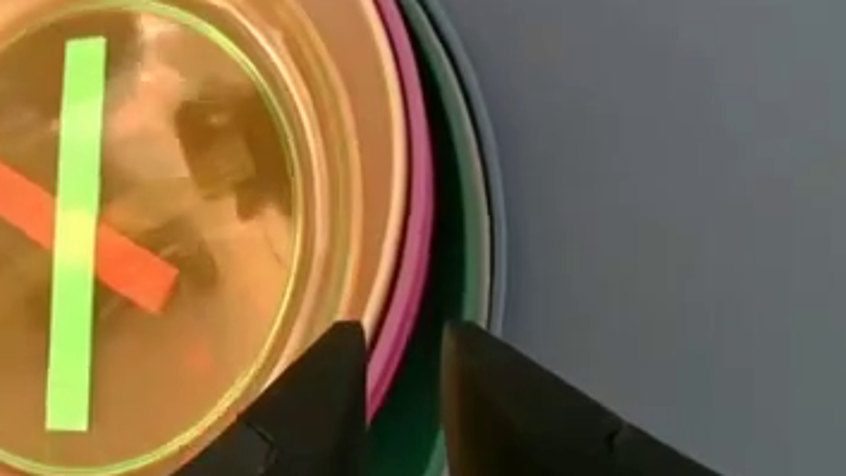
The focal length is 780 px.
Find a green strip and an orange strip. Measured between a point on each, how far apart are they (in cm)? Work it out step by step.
Green strip: at (70, 369), depth ≈ 18.9 cm
Orange strip: at (132, 271), depth ≈ 18.8 cm
Difference in the image plane ≈ 2.9 cm
Depth difference = 18.9 − 18.8 = 0.1 cm
Straight-line distance = √(difference in the image plane² + depth difference²) = √(2.9² + 0.1²) = 2.9 cm
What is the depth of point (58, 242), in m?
0.195
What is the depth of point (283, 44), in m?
0.176
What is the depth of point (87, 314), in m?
0.190
